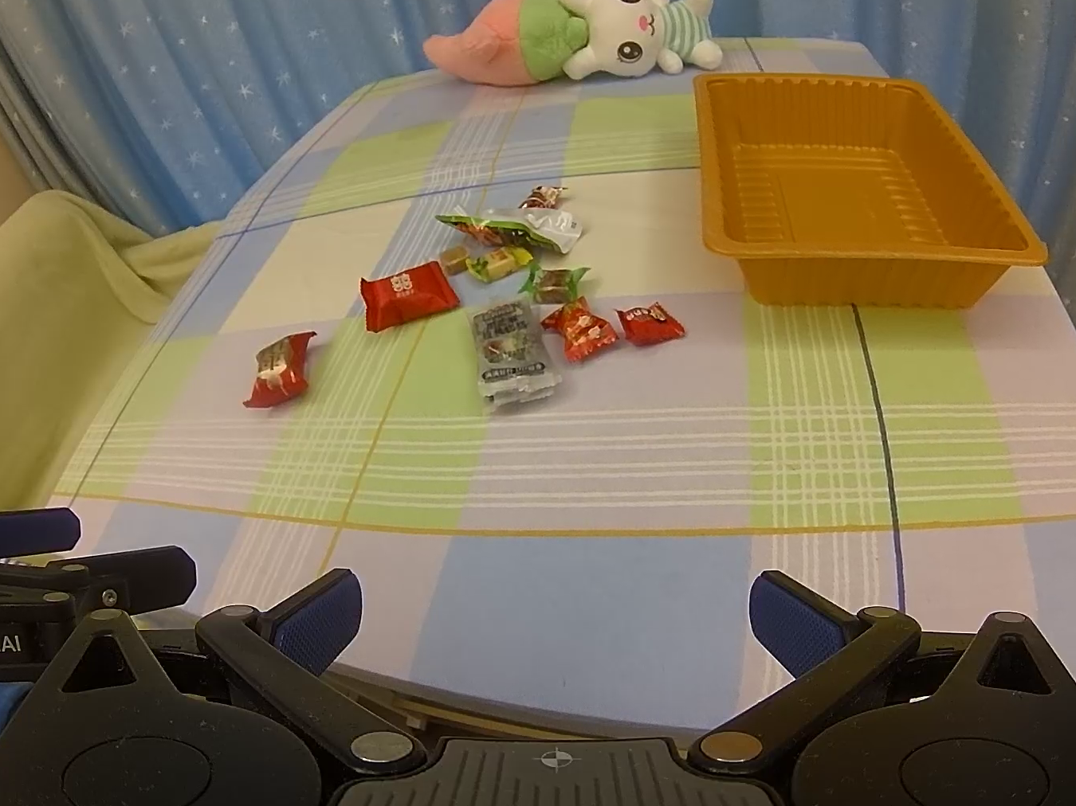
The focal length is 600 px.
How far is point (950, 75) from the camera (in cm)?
71.0
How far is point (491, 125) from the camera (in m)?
0.607
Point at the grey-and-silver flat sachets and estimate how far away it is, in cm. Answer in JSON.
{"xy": [512, 352], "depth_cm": 34.5}
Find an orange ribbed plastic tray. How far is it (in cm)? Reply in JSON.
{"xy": [867, 264], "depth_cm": 29.6}
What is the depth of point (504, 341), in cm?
35.3
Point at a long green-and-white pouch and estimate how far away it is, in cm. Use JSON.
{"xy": [513, 229], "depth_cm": 42.2}
